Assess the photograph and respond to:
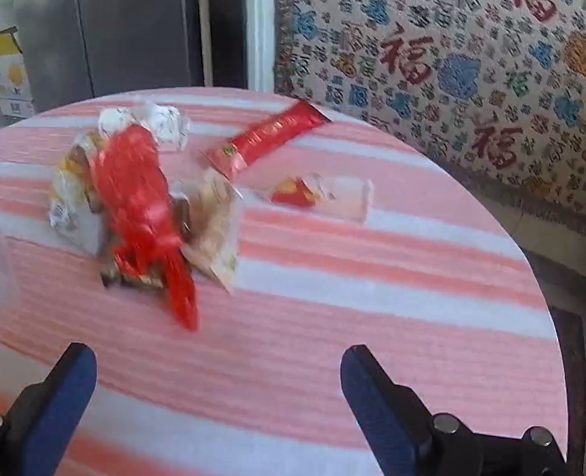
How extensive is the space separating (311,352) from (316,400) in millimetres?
29

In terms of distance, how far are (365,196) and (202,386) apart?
0.519 feet

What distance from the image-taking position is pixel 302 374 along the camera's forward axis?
0.596 feet

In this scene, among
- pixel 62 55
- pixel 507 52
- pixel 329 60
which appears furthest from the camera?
pixel 62 55

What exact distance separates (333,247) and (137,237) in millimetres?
132

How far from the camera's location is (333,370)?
7.31 inches

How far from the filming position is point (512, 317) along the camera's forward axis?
0.736ft

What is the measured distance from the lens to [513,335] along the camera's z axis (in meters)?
0.213

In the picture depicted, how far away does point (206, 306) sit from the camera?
0.206 metres

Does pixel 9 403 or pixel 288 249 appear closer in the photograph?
pixel 9 403

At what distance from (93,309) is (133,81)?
36.54 inches

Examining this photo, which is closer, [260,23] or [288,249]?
[288,249]

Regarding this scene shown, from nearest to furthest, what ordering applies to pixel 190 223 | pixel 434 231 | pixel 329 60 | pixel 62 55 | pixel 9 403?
pixel 9 403, pixel 190 223, pixel 434 231, pixel 329 60, pixel 62 55

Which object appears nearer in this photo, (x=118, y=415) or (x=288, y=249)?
(x=118, y=415)

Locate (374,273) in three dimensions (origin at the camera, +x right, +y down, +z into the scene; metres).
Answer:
(0.055, 0.023, 0.240)

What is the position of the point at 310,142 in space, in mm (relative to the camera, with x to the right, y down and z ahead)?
(20, -94, 358)

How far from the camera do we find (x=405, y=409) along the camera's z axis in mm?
82

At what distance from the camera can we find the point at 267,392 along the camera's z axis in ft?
0.565

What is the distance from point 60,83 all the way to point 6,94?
563mm

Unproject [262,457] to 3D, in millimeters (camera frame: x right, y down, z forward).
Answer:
(-10, 100, 147)

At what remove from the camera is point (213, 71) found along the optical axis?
80.9 centimetres

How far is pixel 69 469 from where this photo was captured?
122 millimetres

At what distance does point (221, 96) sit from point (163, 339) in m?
0.339
